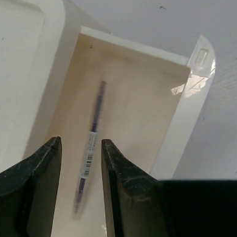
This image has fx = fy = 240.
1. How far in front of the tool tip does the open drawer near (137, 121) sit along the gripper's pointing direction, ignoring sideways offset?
5.5 cm
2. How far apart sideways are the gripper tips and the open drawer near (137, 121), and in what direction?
5.0 cm to the right
